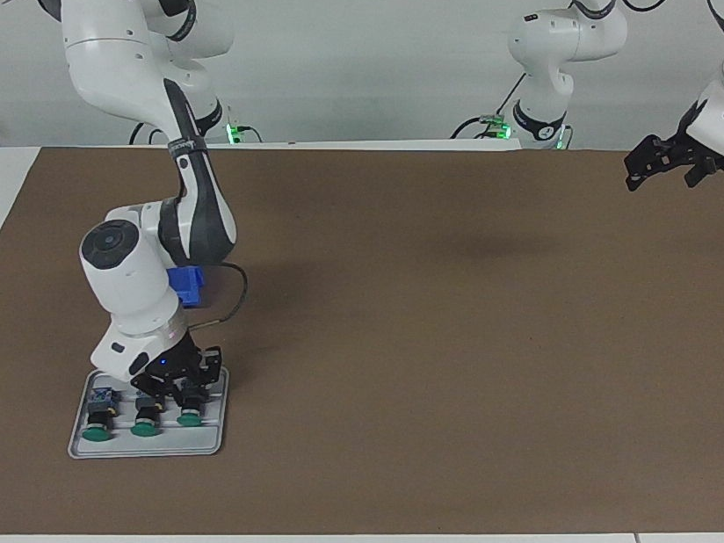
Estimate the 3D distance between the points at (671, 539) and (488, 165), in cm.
77.3
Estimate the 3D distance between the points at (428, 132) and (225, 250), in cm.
143.5
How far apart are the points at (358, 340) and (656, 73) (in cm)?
154.9
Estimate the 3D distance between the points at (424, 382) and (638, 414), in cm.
35.5
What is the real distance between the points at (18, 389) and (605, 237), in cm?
112.1
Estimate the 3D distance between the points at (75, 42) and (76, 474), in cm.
62.6
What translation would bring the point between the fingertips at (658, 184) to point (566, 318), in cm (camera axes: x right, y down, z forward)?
-6.0, 22.0, 20.4
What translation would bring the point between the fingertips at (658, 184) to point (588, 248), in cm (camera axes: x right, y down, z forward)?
1.9, 8.9, 29.6
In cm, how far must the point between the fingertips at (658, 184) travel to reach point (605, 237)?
32.8
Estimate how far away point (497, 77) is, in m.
1.844
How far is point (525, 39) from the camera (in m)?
1.113
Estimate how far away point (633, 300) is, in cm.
102.1
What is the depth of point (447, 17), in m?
1.654
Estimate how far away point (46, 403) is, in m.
0.889
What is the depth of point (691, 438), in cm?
87.3
